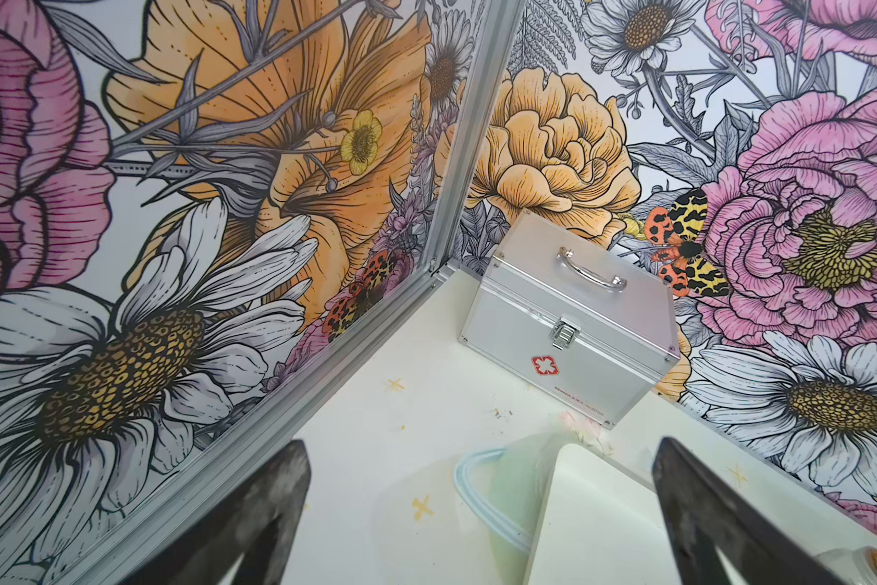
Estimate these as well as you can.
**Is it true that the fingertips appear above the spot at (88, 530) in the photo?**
yes

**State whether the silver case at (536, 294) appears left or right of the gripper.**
right

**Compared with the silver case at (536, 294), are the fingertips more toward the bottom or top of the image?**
bottom

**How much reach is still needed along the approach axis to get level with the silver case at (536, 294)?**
12.4in

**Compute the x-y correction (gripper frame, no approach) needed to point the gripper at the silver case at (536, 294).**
right 2.5in / down 5.7in

